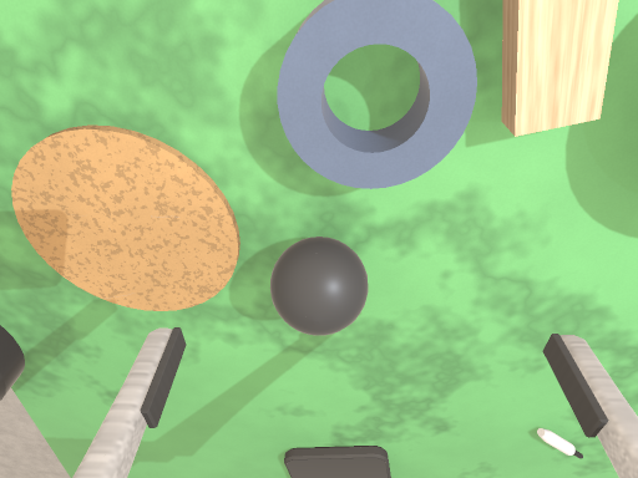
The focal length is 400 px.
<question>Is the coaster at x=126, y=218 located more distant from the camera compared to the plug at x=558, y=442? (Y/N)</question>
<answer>N</answer>
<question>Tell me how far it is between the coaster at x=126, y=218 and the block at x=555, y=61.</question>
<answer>0.163 m or so.</answer>
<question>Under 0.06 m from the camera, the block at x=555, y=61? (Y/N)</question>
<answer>N</answer>
